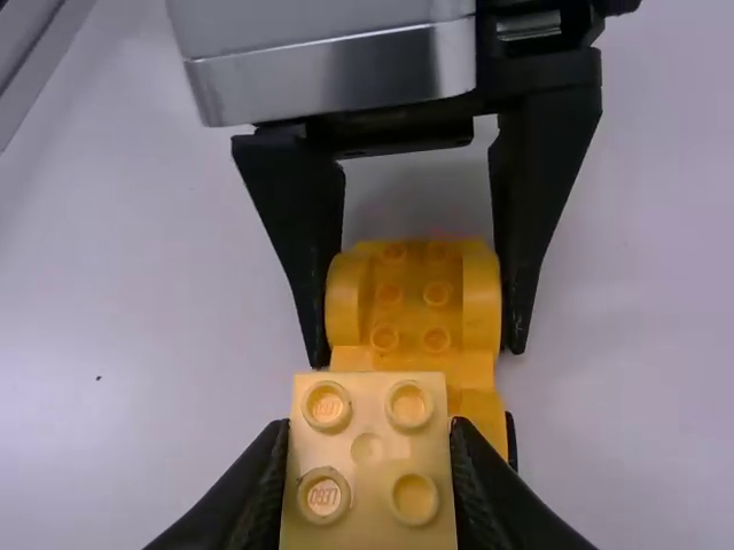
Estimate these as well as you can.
**Camera distance of the spot at pixel (296, 264)?**
About 13.7 cm.

**The pale yellow block at (369, 449) and the spot at pixel (592, 233): which one is nearer to the camera?**
The pale yellow block at (369, 449).

**The spot at pixel (256, 132) vs the spot at pixel (554, 285): is the first one farther from the camera?**
No.

**I need to know: is the spot at pixel (501, 132) over 20 cm from the camera?**
No.

**Relative to the camera, is the spot at pixel (32, 480) nearer than the spot at pixel (305, 173)?**
No.

**Distance of the spot at pixel (296, 264) relative to the pale yellow block at (369, 449)?**
About 6.7 cm.

